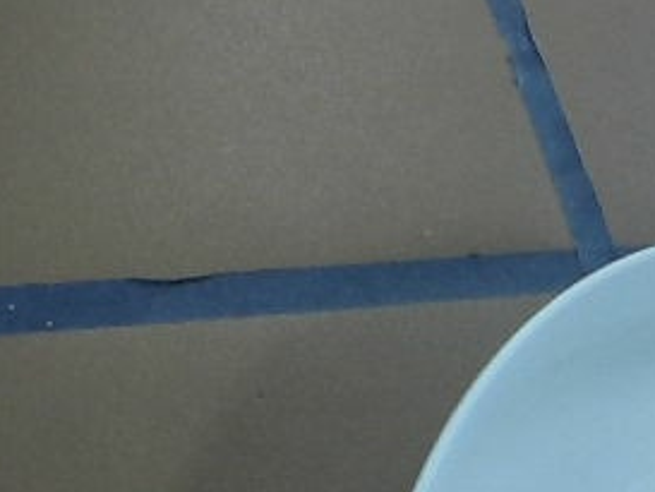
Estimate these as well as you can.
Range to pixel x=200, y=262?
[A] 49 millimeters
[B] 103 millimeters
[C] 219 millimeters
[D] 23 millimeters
C
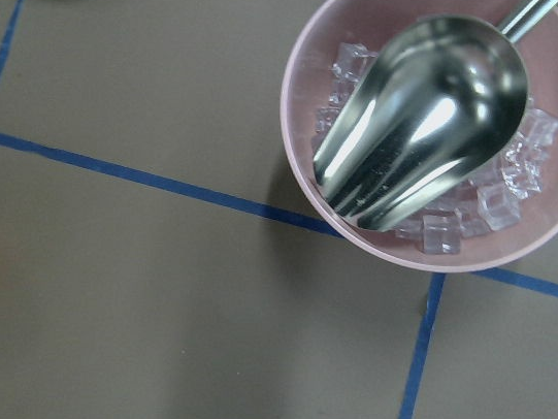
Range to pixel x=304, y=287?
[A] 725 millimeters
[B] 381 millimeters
B
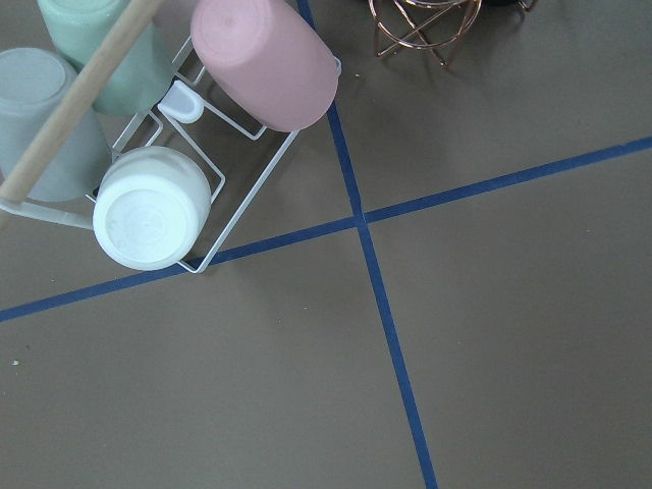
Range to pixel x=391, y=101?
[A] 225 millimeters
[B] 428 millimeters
B
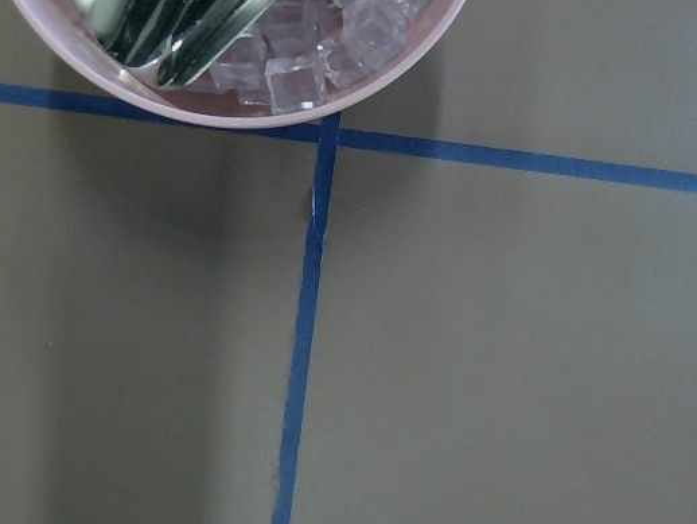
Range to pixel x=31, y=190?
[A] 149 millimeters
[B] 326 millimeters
B
